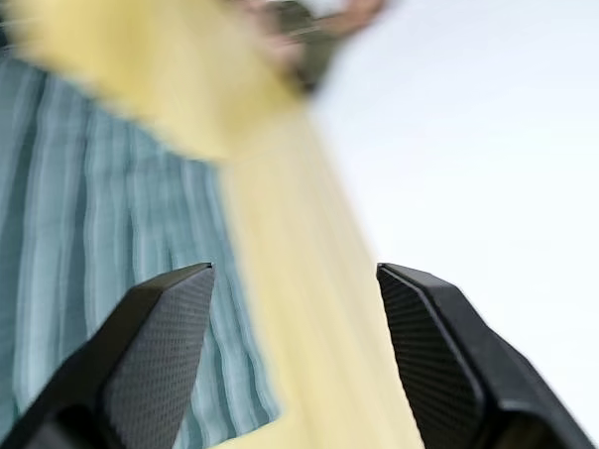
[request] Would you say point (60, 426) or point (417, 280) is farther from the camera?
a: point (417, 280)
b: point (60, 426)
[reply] a
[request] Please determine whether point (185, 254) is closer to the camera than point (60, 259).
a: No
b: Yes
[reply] a
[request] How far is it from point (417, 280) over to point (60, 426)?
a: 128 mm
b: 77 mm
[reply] b
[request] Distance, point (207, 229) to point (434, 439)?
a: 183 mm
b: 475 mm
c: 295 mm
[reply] c
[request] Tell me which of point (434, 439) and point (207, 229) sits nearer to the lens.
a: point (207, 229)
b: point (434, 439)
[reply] b
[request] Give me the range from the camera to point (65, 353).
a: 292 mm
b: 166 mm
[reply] b
